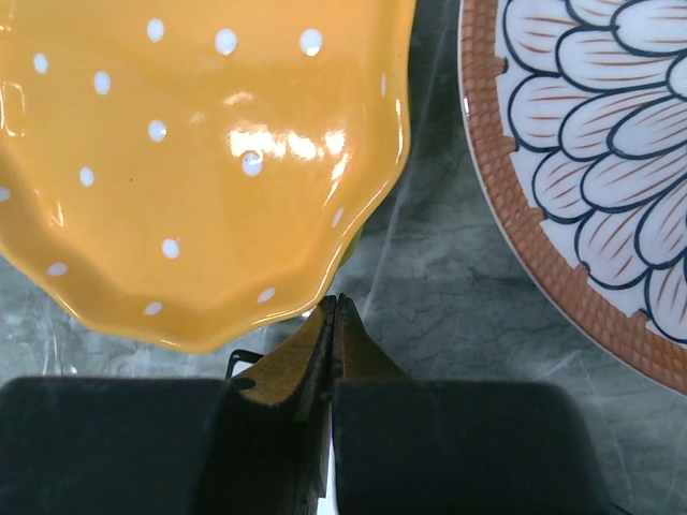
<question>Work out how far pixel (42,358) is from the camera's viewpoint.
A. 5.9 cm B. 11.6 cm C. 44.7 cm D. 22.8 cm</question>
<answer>D.</answer>
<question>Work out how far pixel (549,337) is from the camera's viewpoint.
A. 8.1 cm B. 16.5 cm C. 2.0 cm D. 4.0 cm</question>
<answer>B.</answer>
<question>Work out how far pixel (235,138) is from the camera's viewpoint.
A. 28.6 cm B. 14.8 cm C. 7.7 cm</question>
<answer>B.</answer>
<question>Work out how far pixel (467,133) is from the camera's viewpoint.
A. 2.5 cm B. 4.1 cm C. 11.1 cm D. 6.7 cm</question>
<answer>C.</answer>
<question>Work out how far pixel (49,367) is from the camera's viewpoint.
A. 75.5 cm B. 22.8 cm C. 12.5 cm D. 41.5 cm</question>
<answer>B.</answer>
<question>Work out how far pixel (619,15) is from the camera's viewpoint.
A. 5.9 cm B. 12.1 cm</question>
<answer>B.</answer>
